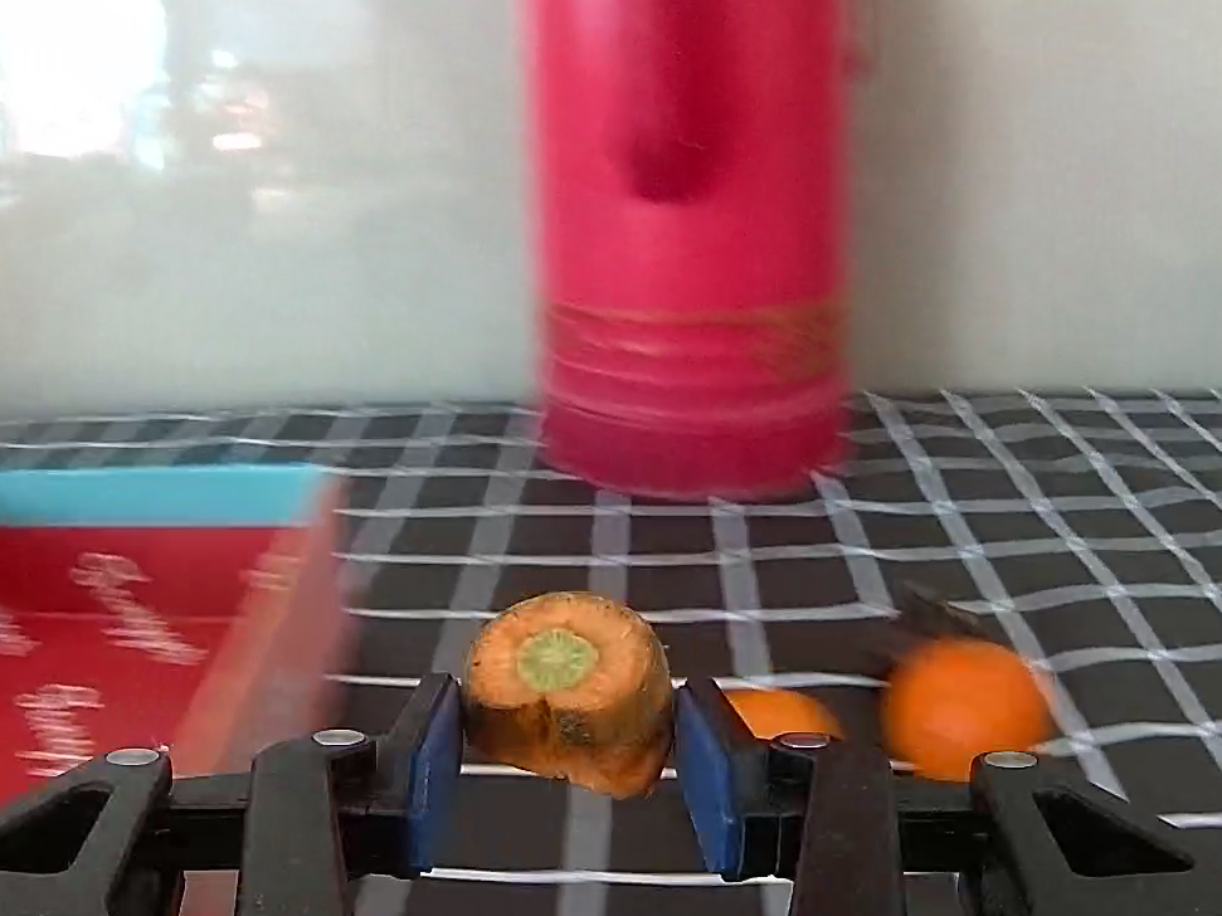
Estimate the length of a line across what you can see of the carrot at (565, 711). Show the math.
Real span: about 2.8 cm
Opposite edges: (547, 775), (600, 597)
Span in pixels = sqrt((600 - 547)^2 + (775 - 597)^2) = 186 px
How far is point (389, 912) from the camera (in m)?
0.192
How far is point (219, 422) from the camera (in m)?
0.488
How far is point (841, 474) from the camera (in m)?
0.391
